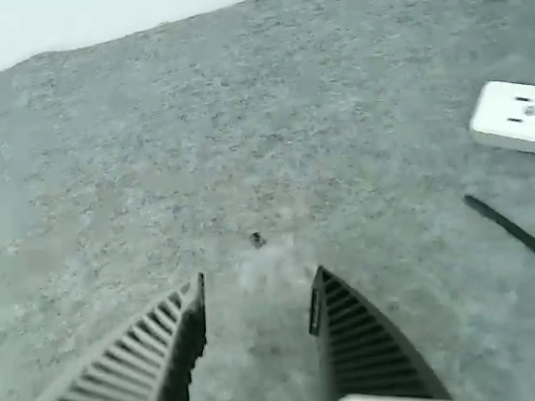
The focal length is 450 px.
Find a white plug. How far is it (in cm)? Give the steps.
Position in the image: (518, 116)
Opposite edges: (522, 150), (530, 85)
Apparent span = √((530 - 522)² + (150 - 85)²) = 65 px
Actual span ≈ 3.4 cm
Depth = focal length × actual span / apparent span = 450 × 3.4 / 65 = 23.5 cm
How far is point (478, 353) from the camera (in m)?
0.183
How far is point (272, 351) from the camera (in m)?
0.200
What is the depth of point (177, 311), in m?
0.108
